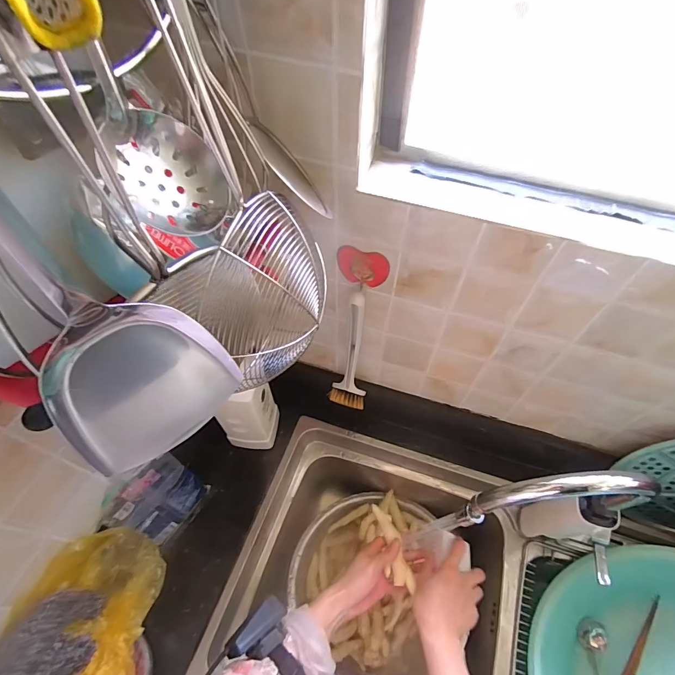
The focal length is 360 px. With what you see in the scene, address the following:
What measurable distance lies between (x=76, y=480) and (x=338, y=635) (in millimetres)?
500

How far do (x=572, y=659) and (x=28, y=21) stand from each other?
0.91 meters

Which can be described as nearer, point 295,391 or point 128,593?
point 128,593

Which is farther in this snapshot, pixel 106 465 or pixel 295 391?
pixel 295 391

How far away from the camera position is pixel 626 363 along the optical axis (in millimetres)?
408

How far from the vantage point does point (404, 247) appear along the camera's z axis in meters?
0.40

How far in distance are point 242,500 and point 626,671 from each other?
0.69 m

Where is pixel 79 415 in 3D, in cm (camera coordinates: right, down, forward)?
(-13.7, 4.3, 20.3)

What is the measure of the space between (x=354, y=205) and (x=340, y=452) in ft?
1.61

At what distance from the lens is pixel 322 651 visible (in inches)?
15.99

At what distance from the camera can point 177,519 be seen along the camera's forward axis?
1.868 feet

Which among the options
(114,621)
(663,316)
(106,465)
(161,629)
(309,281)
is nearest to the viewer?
(106,465)

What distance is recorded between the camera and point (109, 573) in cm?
44.8

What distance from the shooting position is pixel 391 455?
0.68m

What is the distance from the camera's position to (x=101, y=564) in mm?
453

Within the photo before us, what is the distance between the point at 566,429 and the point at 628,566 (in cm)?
28.8

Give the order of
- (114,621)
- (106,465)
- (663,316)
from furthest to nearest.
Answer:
(114,621) > (663,316) > (106,465)

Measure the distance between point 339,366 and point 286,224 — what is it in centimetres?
39.0

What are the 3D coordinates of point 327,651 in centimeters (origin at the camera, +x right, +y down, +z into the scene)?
(-1.1, 37.9, 41.0)

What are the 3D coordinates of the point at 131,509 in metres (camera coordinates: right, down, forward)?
(-0.291, 0.248, 0.524)

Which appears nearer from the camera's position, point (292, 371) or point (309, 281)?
point (309, 281)

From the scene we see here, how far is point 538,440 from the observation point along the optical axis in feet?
1.94

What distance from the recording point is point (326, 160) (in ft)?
1.18
